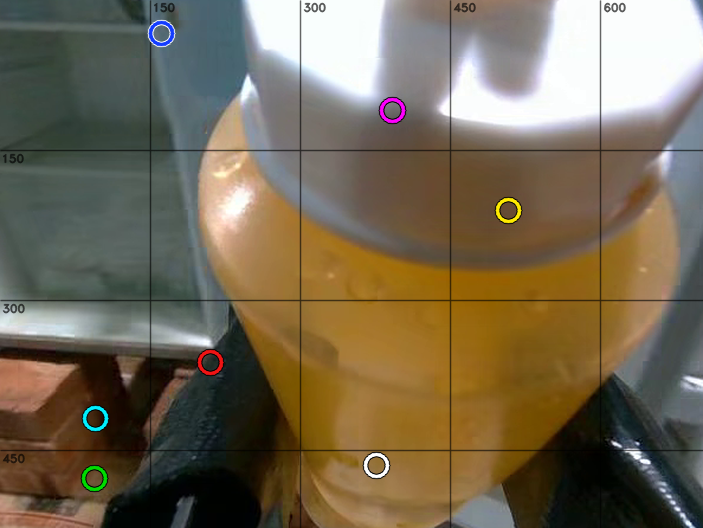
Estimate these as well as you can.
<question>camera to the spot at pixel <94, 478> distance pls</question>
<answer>29.7 inches</answer>
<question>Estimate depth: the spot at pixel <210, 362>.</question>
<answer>2.7 inches</answer>
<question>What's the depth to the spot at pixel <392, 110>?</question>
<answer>2.2 inches</answer>
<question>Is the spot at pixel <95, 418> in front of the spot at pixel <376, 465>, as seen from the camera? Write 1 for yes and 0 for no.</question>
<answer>0</answer>
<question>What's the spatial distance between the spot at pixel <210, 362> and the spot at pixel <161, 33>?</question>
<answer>13.2 inches</answer>
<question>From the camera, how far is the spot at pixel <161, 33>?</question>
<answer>13.1 inches</answer>
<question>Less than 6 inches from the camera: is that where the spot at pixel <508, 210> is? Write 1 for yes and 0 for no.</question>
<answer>1</answer>
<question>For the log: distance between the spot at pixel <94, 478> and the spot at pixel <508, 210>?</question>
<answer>34.7 inches</answer>
